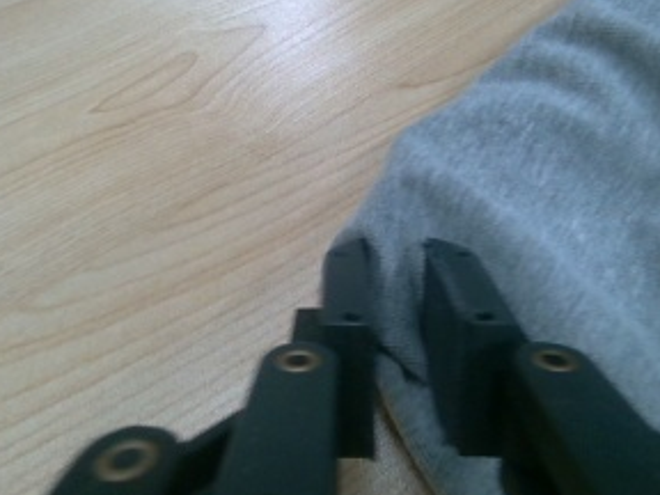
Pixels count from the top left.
> Depth of the surface at x=399, y=248 from the viewer (m)? No need to be exact. Digits only.
0.11
> Tell me the distance from the viewpoint to the surface at x=257, y=14. Measure in m. No need to be exact. Digits only.
0.17
> need distance the surface at x=507, y=51 to the surface at x=262, y=134
Measure in m. No need to be exact. Digits only.
0.08
> What's the camera depth reading for the surface at x=74, y=264 (m)? No need to be exact. Digits only.
0.12
> So how far away from us is the surface at x=507, y=51 in this picture (m)? No need to be exact. Digits only.
0.15
